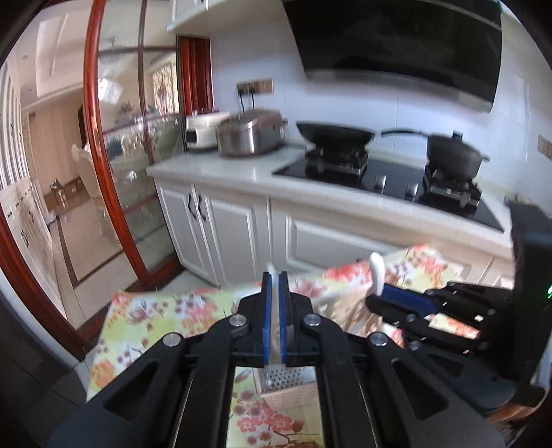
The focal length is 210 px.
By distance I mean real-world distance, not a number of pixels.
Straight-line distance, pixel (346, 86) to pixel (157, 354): 1136 mm.
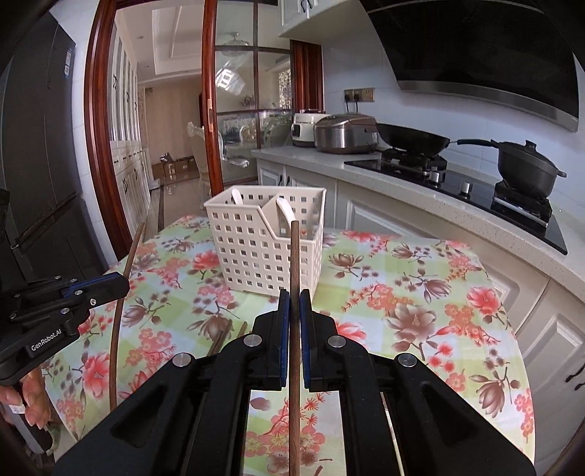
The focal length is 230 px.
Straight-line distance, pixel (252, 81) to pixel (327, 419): 1722 mm.
